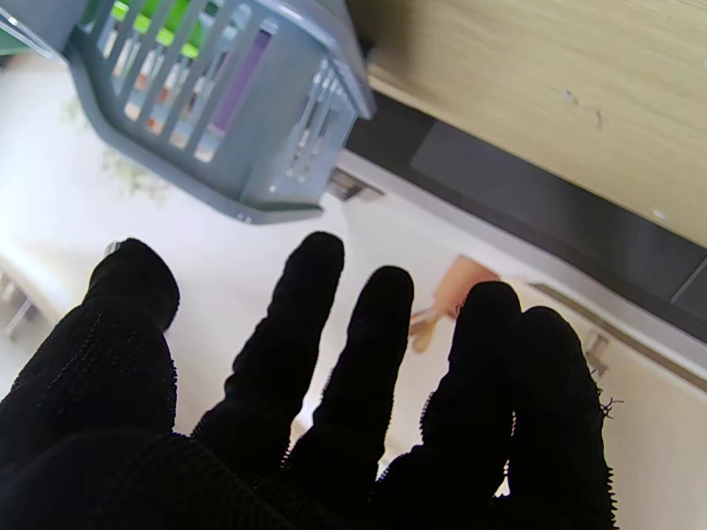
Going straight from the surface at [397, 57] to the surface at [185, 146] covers 27.9 cm.
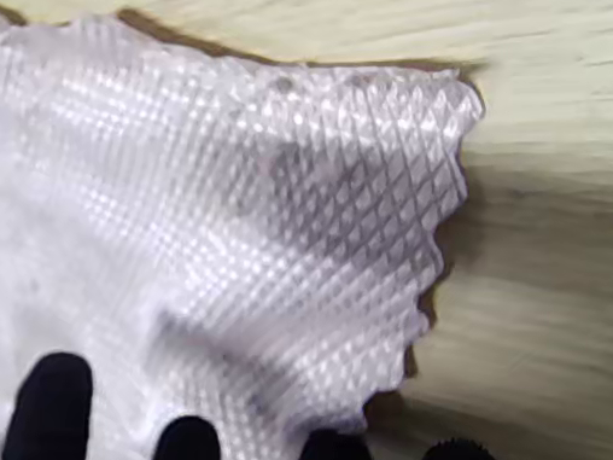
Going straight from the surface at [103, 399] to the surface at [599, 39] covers 19.1 cm.
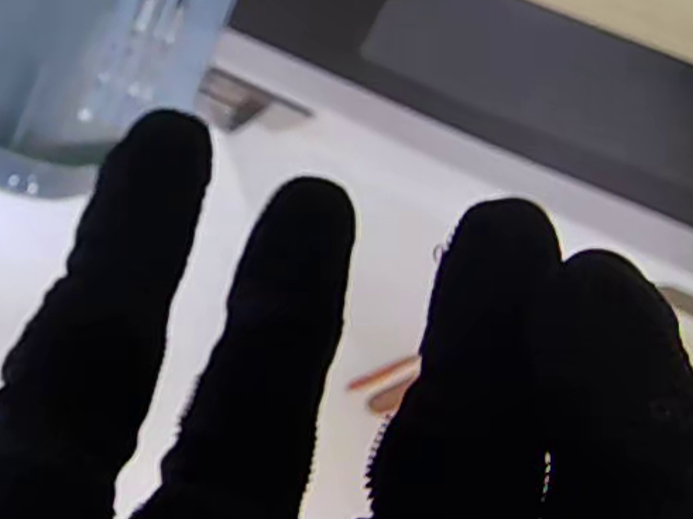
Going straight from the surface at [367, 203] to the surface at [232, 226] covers 10.5 cm.
